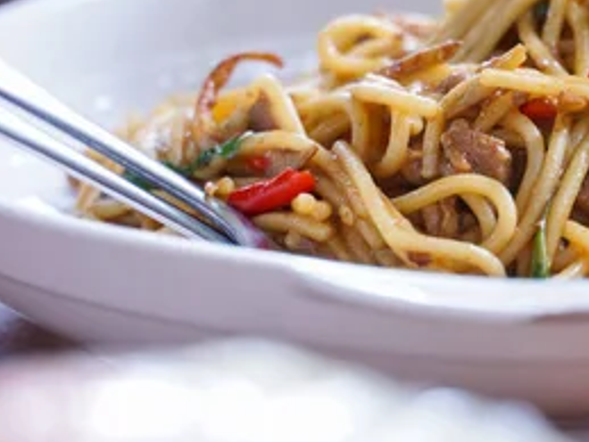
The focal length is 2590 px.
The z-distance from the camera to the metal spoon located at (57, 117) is 18 inches.
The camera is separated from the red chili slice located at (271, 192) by 19 inches.
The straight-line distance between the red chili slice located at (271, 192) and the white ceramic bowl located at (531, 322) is 4 inches.
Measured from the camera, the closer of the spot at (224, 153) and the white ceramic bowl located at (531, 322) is the white ceramic bowl located at (531, 322).
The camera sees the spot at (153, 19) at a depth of 23 inches.
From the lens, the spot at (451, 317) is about 15 inches away.
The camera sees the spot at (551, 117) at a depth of 19 inches.
